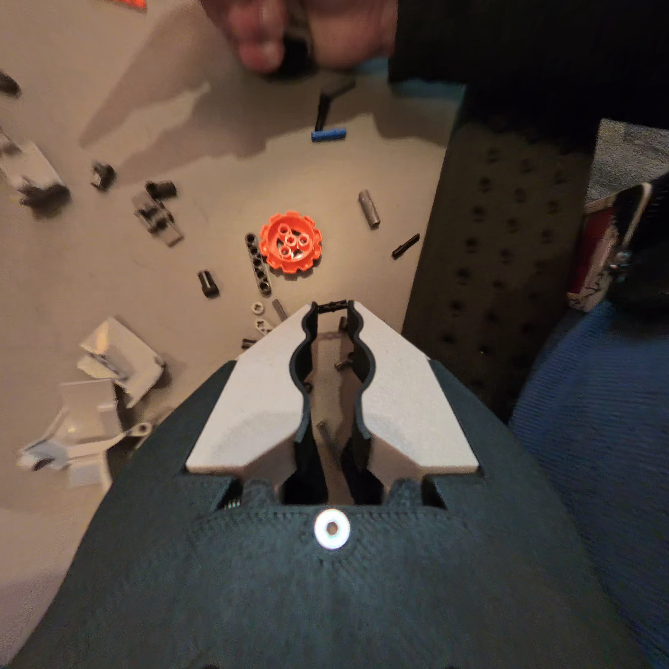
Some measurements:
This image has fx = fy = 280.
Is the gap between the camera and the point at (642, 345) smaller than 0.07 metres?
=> no
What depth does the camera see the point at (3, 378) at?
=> 0.167 metres
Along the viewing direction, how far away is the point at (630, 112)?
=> 0.178 metres
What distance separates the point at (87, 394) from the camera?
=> 0.158 metres
